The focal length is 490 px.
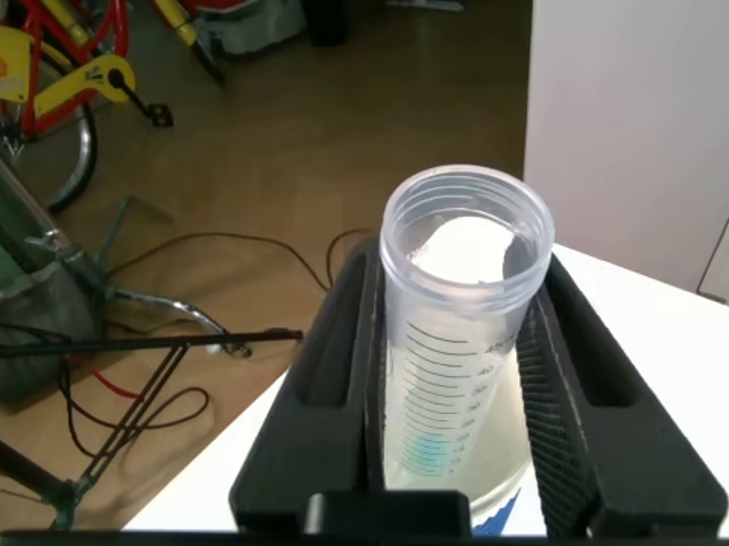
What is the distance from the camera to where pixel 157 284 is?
5.165ft

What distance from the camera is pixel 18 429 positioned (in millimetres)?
1258

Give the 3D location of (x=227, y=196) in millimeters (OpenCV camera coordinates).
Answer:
(-505, -284, 1856)

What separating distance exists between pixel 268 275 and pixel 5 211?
0.645 meters

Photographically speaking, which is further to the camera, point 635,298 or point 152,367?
point 152,367

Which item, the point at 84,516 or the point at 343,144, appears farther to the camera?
the point at 343,144

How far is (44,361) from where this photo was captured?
1284 millimetres

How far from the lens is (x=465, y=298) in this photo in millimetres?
93

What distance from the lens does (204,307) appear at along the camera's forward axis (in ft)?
4.792

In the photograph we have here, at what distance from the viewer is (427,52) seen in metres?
2.419

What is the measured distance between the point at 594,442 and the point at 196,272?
5.286 feet

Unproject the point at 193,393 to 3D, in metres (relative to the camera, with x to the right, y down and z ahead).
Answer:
(-0.414, 0.294, 1.227)

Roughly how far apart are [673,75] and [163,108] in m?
2.054

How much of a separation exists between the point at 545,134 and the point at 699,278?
1.609 ft

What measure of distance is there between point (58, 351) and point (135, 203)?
1165 mm

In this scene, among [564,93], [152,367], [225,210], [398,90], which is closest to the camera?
[564,93]

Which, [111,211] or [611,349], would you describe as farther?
[111,211]

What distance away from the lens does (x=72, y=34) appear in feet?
6.539

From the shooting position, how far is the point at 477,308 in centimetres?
9.5

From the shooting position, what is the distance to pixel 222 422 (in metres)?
1.152

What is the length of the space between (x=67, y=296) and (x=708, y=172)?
4.584ft

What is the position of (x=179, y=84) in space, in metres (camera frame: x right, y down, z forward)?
(-0.973, -1.004, 2.663)

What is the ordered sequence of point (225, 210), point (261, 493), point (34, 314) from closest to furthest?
1. point (261, 493)
2. point (34, 314)
3. point (225, 210)
